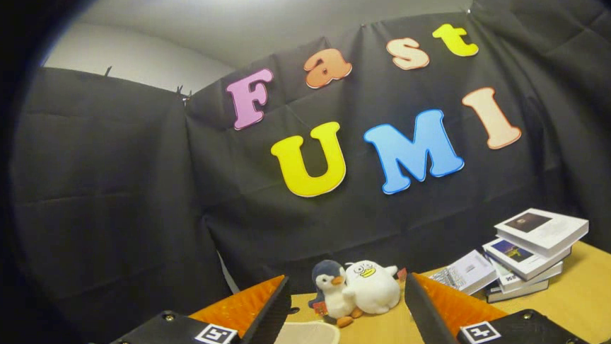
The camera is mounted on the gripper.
### Next, the distance between the point at 266,213 and the point at 310,250. [centimetres] Number only.
27.2

### The point at 211,301: more than 40 centimetres from the lens or not?
Yes

### Would you say the point at 482,100 sits under 50 centimetres away from the camera?
No

### What is the distance between the camera and the point at 310,250 in centimetres? Number only.
95.9

